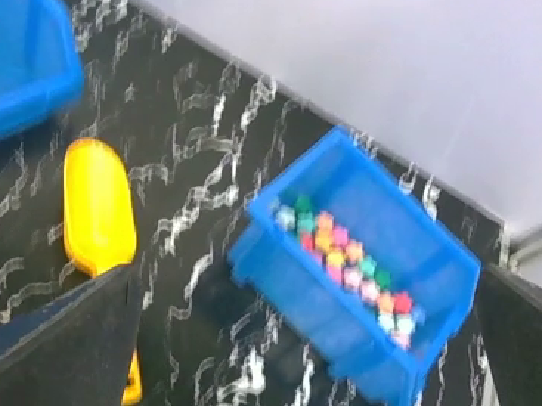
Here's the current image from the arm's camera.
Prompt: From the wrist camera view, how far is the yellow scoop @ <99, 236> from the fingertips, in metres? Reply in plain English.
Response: From the fingertips, the distance to the yellow scoop @ <99, 236> comes to 0.399m.

